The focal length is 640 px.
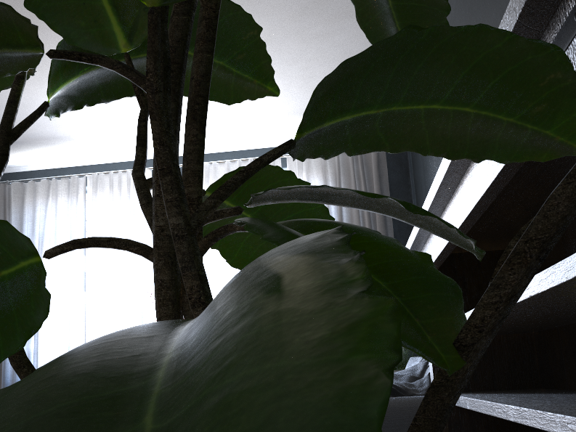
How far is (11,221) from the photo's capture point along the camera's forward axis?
20.8 ft

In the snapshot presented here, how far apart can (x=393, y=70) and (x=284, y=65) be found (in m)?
4.63

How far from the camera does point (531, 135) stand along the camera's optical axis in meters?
0.44

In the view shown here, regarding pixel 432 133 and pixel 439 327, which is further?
pixel 432 133

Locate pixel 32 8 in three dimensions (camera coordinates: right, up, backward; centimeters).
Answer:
(-20, 16, -50)

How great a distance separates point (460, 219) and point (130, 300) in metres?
4.81

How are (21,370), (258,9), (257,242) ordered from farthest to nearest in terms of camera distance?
1. (258,9)
2. (257,242)
3. (21,370)

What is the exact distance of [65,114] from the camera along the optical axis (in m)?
5.46

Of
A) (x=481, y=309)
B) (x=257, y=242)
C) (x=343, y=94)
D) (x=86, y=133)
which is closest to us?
(x=481, y=309)

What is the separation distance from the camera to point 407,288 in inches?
12.7

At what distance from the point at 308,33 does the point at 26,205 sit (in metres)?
3.56

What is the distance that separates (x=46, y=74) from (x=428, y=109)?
4835 mm

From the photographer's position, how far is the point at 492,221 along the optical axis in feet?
6.61

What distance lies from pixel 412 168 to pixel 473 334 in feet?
19.3

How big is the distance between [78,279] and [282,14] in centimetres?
337

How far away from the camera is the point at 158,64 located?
1.04 ft

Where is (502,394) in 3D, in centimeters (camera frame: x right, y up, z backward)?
(65, -54, -198)

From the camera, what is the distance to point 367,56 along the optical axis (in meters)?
0.37

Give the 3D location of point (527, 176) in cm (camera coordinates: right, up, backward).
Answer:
(57, 9, -156)

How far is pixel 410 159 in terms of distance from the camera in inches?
241

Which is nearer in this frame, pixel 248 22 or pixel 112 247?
pixel 112 247

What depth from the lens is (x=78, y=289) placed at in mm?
6113

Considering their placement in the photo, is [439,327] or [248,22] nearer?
[439,327]
